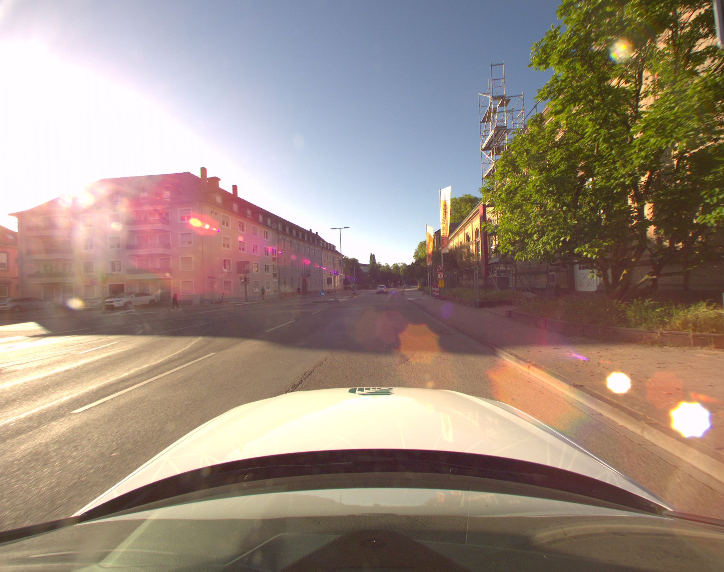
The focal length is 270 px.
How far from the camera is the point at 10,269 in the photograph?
35.8 m

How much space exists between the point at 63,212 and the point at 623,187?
4813 centimetres

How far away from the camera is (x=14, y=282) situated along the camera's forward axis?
36.2 metres

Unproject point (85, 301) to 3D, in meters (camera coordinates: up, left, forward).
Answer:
(-1.65, 27.14, 26.11)

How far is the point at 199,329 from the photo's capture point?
10.5 meters

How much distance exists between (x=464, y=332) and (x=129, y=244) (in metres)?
38.1

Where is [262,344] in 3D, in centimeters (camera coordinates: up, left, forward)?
(-160, 282, 732)

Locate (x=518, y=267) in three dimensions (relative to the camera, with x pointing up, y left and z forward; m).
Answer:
(1.14, -10.64, 19.04)

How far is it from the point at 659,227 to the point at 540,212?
2849mm

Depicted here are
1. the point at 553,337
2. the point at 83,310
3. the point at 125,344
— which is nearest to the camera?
the point at 553,337

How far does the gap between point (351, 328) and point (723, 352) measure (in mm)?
8123

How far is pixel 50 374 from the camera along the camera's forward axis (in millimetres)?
5098

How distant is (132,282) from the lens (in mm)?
30916

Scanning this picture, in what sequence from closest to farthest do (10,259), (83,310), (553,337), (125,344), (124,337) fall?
(553,337), (125,344), (124,337), (83,310), (10,259)

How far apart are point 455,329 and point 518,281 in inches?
495

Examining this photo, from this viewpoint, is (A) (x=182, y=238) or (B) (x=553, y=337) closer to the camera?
(B) (x=553, y=337)

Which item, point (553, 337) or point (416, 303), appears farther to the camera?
point (416, 303)

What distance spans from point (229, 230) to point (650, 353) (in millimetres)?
37762

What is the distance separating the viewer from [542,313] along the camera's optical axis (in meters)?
8.25

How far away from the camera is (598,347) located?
17.7 ft

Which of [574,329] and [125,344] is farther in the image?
[125,344]

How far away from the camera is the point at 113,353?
269 inches

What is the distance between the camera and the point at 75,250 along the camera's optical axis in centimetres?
3156
